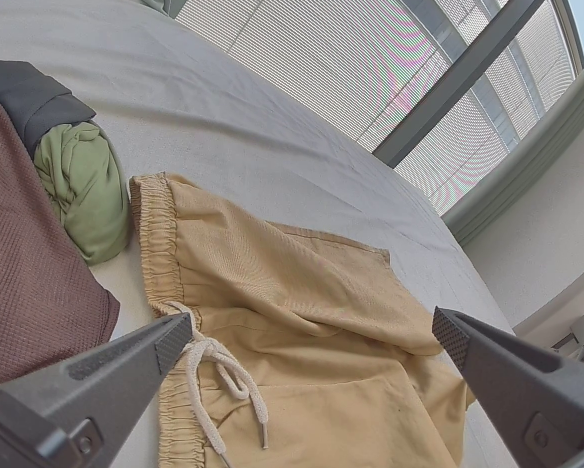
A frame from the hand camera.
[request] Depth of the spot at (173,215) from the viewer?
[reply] The spot at (173,215) sits about 20.7 centimetres away.
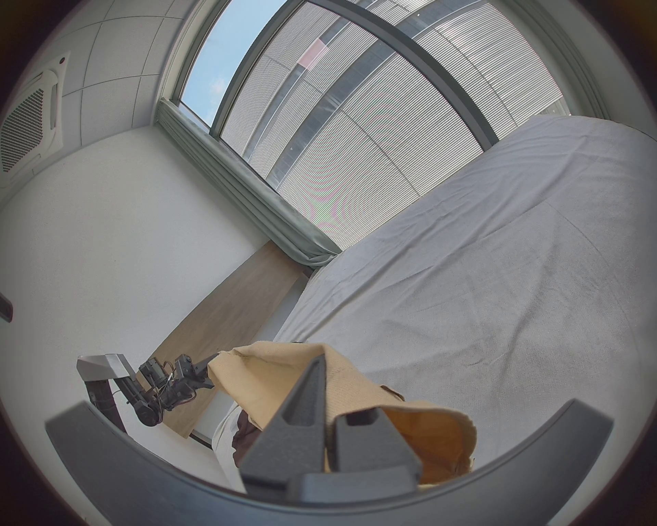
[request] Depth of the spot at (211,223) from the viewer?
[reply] The spot at (211,223) sits about 125.1 centimetres away.
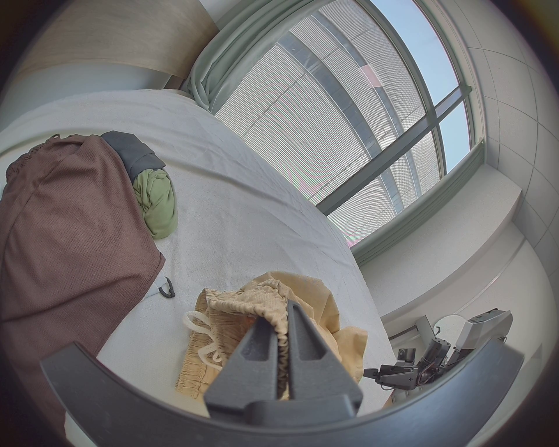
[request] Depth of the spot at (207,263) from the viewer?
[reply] The spot at (207,263) sits about 25.9 centimetres away.
